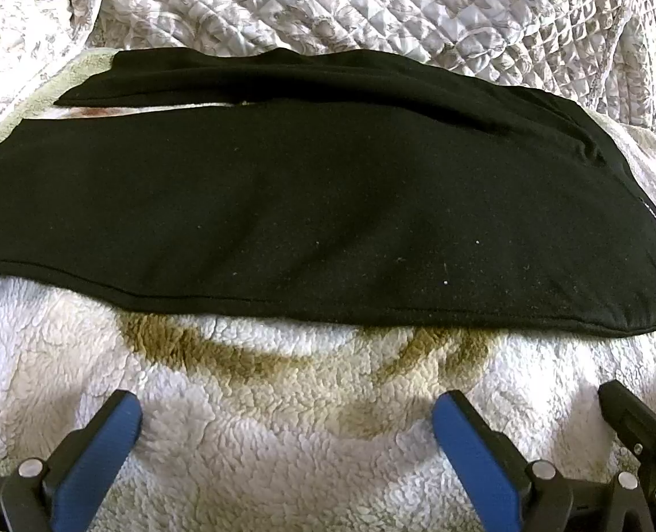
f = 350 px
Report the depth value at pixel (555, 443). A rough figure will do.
10 cm
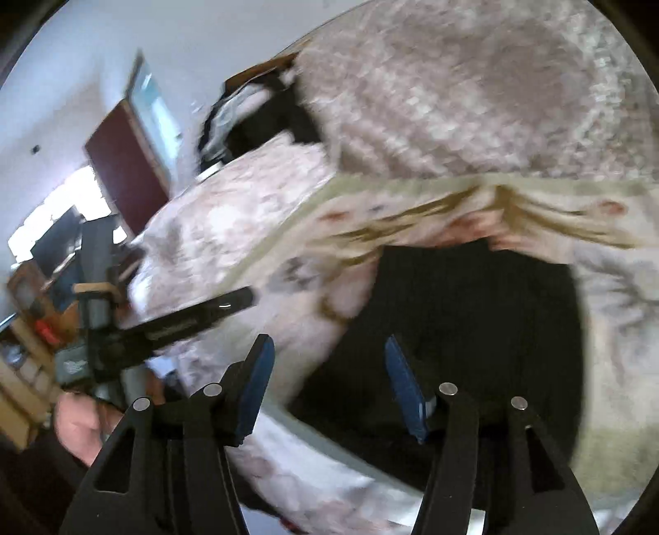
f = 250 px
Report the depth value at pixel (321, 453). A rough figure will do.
16 cm
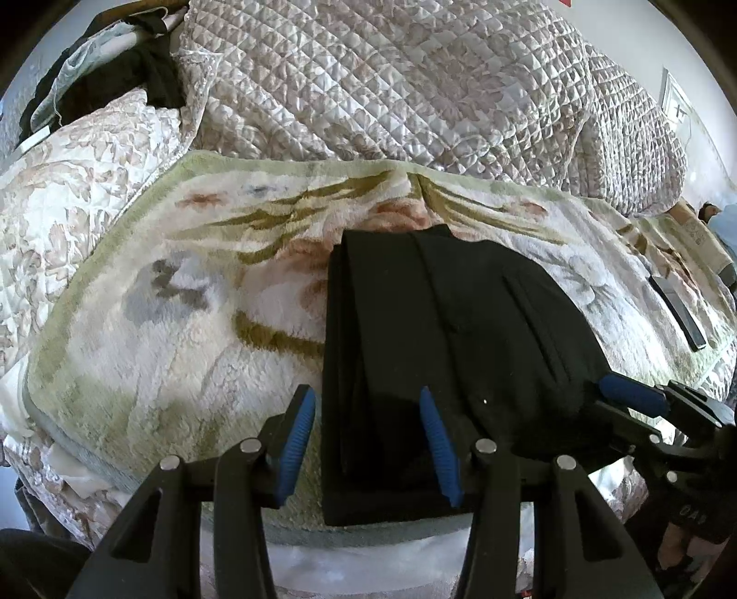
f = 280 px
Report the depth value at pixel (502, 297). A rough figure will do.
18 cm
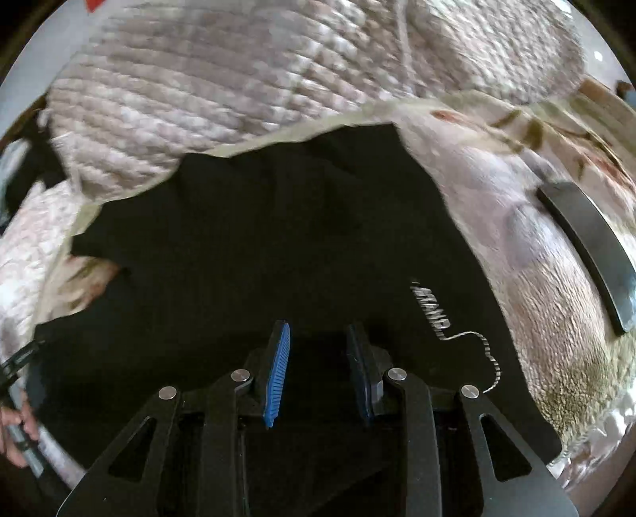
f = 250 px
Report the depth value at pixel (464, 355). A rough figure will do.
10 cm
